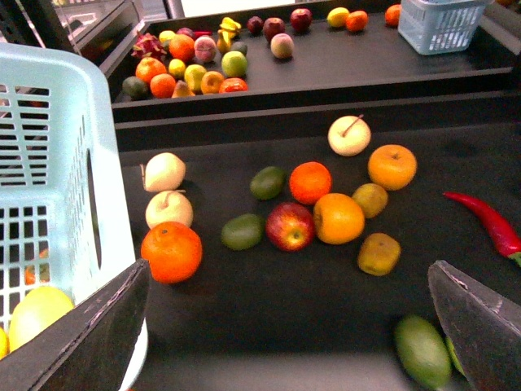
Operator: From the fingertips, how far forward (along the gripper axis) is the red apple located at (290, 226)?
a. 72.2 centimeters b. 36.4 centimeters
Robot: b
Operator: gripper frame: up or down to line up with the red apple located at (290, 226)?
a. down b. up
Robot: a
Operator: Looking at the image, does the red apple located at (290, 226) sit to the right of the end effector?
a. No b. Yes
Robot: b
